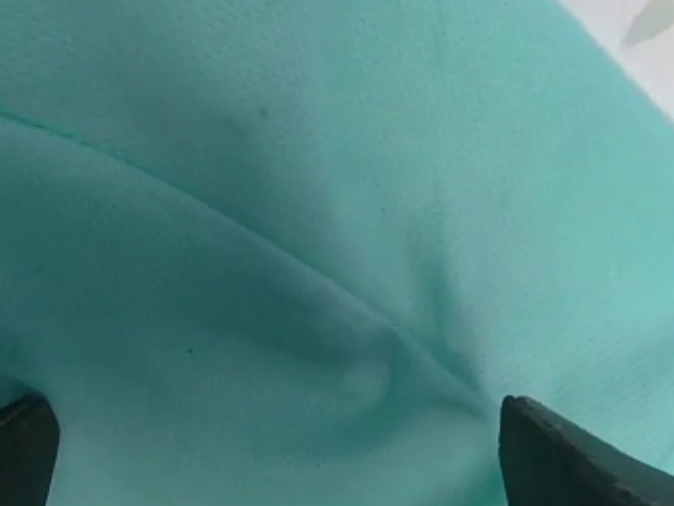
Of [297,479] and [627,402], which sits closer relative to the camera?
[297,479]

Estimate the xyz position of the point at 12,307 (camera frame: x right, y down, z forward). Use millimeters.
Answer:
(-55, 9, 129)

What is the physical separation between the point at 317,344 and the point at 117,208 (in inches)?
1.92

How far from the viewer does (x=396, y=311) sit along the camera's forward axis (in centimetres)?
16.3

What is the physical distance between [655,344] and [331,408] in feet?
0.321

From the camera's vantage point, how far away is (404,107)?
14.9 cm

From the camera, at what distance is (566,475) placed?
0.110m

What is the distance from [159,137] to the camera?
0.425 ft

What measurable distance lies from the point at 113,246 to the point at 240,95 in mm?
34

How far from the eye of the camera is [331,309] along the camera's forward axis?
0.504 ft

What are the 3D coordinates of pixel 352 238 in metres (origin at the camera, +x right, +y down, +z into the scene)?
(0.003, -0.003, 0.152)

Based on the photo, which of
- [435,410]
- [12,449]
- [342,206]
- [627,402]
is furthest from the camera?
[627,402]

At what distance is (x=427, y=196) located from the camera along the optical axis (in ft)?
0.520

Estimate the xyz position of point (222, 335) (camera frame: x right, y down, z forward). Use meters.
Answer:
(-0.022, 0.016, 0.146)

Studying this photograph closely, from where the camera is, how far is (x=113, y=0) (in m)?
0.119

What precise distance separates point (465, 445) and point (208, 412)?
63 mm

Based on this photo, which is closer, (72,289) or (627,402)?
(72,289)

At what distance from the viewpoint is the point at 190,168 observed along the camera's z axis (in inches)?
5.26

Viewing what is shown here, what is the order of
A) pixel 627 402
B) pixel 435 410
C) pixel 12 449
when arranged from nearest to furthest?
pixel 12 449
pixel 435 410
pixel 627 402

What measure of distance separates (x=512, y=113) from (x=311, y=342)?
63 mm

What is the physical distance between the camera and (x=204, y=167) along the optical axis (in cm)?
13.4

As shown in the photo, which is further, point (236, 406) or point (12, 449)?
point (236, 406)

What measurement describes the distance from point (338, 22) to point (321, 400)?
0.075m
